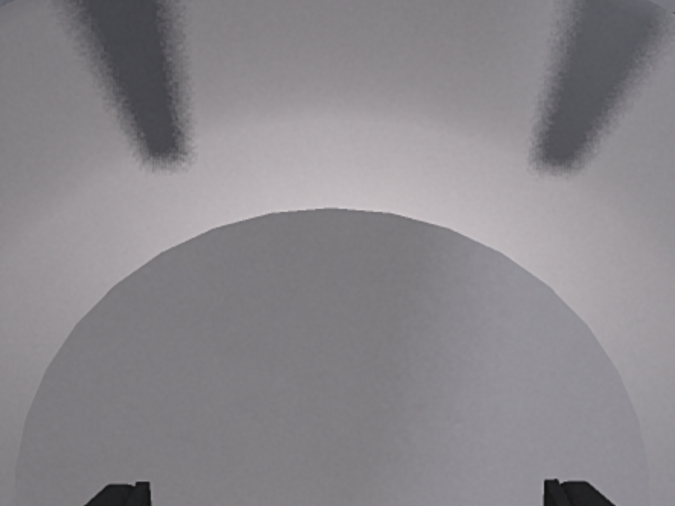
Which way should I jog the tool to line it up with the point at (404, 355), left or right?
right

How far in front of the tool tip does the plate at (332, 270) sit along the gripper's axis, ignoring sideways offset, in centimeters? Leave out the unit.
3.6

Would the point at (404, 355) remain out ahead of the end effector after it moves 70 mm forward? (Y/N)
N.

